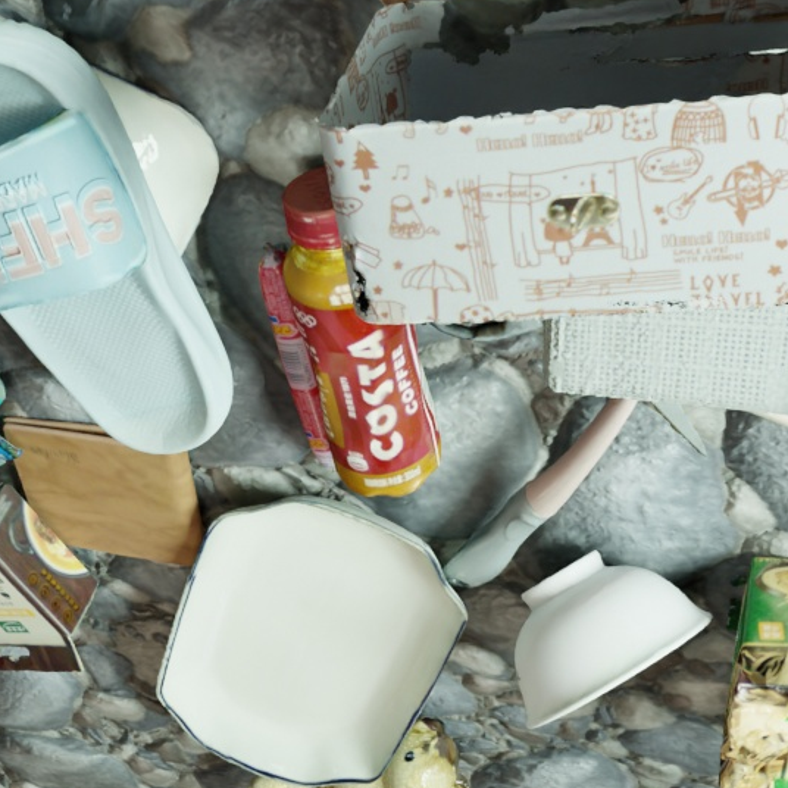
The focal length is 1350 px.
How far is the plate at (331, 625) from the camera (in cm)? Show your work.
Edges: (370, 511), (252, 773)
Physical size ~ 17.8 cm
Size in pixels = sqrt((370 - 252)**2 + (773 - 511)**2) = 287 px
Distance from the camera = focal length * physical size / size in pixels = 1350 * 17.8 / 287 = 83.7 cm
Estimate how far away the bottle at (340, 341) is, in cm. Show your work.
Edges: (311, 169), (400, 497)
Physical size ~ 16.4 cm
Size in pixels = sqrt((400 - 311)**2 + (497 - 169)**2) = 340 px
Distance from the camera = focal length * physical size / size in pixels = 1350 * 16.4 / 340 = 65.1 cm
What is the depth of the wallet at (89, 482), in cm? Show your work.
Edges: (15, 470), (199, 504)
Physical size ~ 11.1 cm
Size in pixels = sqrt((199 - 15)**2 + (504 - 470)**2) = 187 px
Distance from the camera = focal length * physical size / size in pixels = 1350 * 11.1 / 187 = 80.1 cm
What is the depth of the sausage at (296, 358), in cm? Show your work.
Edges: (267, 248), (327, 470)
Physical size ~ 11.9 cm
Size in pixels = sqrt((327 - 267)**2 + (470 - 248)**2) = 230 px
Distance from the camera = focal length * physical size / size in pixels = 1350 * 11.9 / 230 = 69.8 cm
